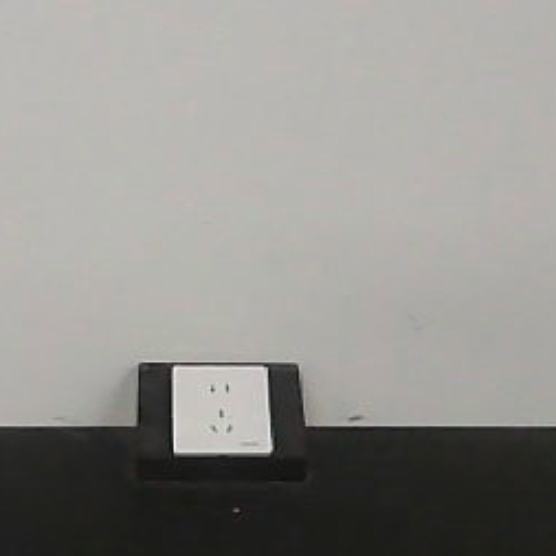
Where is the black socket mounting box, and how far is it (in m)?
(157, 458), 0.921 m
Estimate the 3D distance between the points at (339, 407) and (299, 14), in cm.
35.7
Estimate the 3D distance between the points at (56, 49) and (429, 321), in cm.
40.2
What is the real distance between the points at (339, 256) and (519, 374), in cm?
21.1
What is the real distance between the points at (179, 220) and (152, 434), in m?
0.186
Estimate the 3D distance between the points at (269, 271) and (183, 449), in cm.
17.3
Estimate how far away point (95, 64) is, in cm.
87.0
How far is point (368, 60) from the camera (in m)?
0.872
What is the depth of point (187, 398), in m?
0.942
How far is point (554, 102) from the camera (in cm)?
89.2
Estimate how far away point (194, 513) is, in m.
0.903
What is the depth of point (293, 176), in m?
0.907
